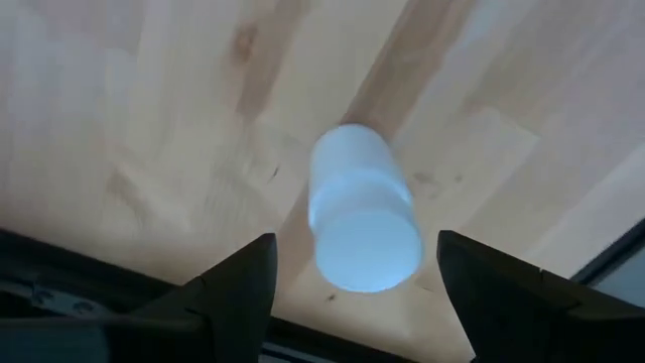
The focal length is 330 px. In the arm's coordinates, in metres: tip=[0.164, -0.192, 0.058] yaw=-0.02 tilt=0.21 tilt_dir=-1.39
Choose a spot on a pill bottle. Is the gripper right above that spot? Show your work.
Pill bottle: at (360, 210)
Spot straight below the gripper: (355, 241)
Offset right in the picture ≈ 0.001 m
Offset up in the picture ≈ 0.013 m
Picture right, in the arm's axes = (cos(yaw), sin(yaw)) = (cos(-0.02), sin(-0.02)) = (1.000, -0.020)
Picture up, in the arm's axes = (-sin(yaw), cos(yaw)) = (0.020, 1.000)
Move = offset right × picture right + offset up × picture up = 0.001 × (1.000, -0.020) + 0.013 × (0.020, 1.000) = (0.001, 0.013) m
Goal = tip + move = (0.164, -0.192) + (0.001, 0.013) = (0.165, -0.179) m
Distance to move = √(0.001² + 0.013²) = 0.013 m
Lined up (within 0.02 m)? 0.013 < 0.02, so yes
